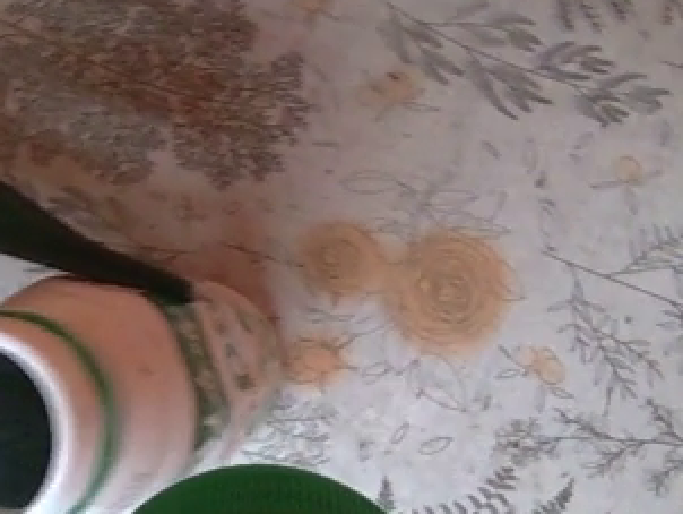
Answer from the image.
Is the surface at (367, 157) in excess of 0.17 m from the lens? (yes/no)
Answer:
Yes
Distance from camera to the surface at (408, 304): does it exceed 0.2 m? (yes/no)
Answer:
Yes
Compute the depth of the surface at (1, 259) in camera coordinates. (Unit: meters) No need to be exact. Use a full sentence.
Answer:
Along the camera's viewing axis, the surface at (1, 259) is 0.33 m out.
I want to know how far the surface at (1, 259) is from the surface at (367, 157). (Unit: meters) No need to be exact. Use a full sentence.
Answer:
The real-world distance between the surface at (1, 259) and the surface at (367, 157) is approximately 0.15 m.
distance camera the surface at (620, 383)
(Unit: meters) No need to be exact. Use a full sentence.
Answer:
The depth at the surface at (620, 383) is 0.33 m.
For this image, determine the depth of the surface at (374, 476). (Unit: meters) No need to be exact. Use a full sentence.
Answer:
From the look of it, the surface at (374, 476) is 0.33 m from the camera.
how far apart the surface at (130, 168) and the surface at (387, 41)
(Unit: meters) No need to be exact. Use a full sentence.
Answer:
The Euclidean distance from the surface at (130, 168) to the surface at (387, 41) measures 0.11 m.
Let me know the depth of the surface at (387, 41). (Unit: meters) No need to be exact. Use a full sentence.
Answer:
The camera is separated from the surface at (387, 41) by 0.34 m.
